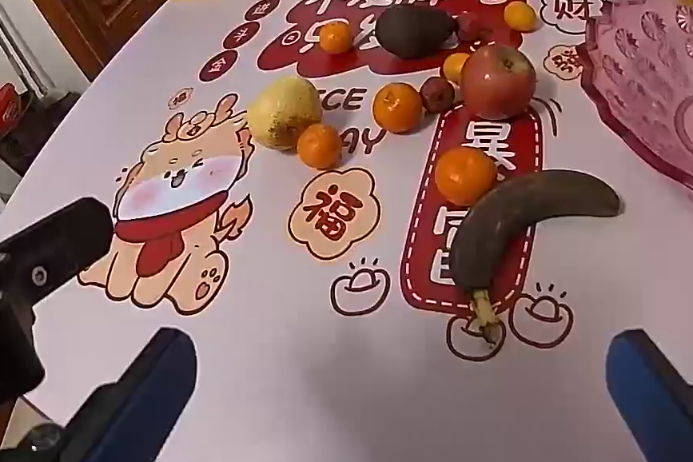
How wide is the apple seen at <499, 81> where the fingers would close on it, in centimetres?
roughly 6.3 cm
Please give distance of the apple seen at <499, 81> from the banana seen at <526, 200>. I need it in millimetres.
roughly 107 mm
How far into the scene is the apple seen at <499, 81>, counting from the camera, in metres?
roughly 0.385 m
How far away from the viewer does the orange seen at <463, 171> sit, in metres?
roughly 0.356 m
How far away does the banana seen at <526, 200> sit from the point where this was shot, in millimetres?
roughly 336 mm
